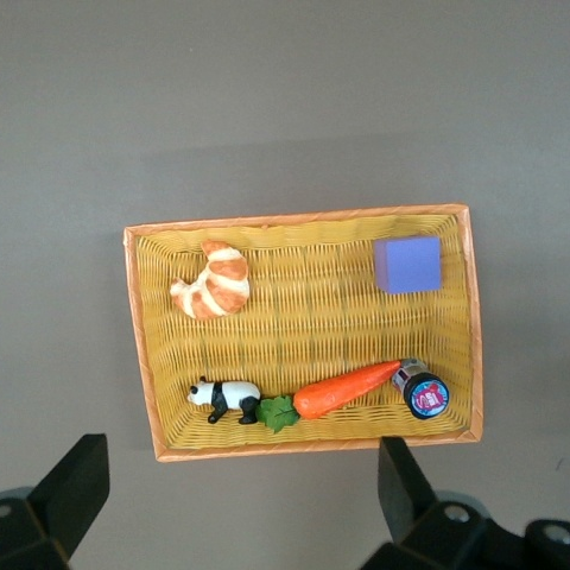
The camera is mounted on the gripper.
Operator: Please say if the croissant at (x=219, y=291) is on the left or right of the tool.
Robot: left
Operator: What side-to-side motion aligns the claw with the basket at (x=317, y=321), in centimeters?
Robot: 6.8 centimeters to the right
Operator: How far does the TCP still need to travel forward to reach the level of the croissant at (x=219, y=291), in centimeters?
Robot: 37.8 centimeters
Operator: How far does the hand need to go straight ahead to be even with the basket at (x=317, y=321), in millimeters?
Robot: 428 millimeters
